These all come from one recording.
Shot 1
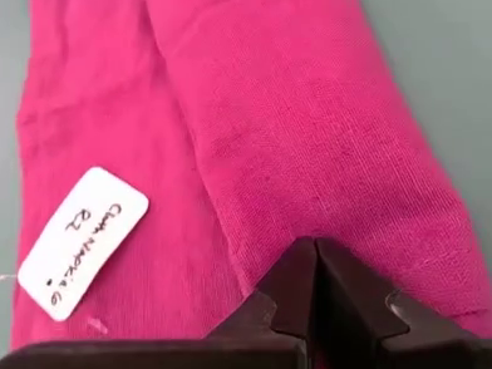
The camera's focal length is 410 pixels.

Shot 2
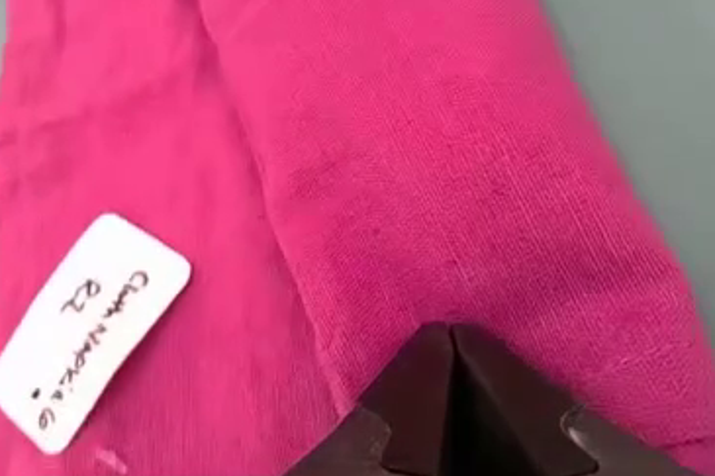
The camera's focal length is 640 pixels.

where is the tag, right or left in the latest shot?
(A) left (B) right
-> A
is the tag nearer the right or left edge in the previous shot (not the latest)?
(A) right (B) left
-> B
